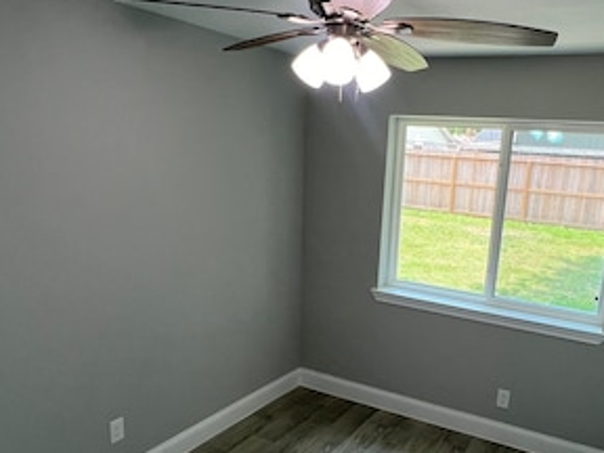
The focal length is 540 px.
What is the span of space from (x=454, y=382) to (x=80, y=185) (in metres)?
2.33

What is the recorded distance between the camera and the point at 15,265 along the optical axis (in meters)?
2.29

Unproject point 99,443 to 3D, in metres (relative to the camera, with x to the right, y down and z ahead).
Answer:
(-0.94, 1.06, 2.65)

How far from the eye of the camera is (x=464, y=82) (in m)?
3.07

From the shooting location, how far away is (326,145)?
361 cm

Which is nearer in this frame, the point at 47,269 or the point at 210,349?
the point at 47,269

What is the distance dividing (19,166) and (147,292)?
819mm

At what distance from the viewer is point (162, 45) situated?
273 centimetres

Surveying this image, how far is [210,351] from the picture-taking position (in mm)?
3186

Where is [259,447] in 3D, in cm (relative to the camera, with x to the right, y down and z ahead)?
(-23, 131, 311)

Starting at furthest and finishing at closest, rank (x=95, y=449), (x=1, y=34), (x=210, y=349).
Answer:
(x=210, y=349)
(x=95, y=449)
(x=1, y=34)

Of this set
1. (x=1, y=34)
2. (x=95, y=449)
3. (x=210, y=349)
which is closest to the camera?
(x=1, y=34)

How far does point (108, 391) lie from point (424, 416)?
1915 mm

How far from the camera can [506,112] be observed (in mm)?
2945

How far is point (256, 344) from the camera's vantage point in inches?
139

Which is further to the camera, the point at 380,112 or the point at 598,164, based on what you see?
the point at 380,112

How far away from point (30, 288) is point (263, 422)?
1.67 meters

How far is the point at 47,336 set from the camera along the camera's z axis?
7.94 feet

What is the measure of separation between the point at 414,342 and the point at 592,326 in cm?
110

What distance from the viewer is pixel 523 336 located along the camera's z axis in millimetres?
2964

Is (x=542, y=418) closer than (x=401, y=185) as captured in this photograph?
Yes

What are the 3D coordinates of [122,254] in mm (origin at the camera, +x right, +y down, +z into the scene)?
(-796, 157, 2665)

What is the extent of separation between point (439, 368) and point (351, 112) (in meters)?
1.71
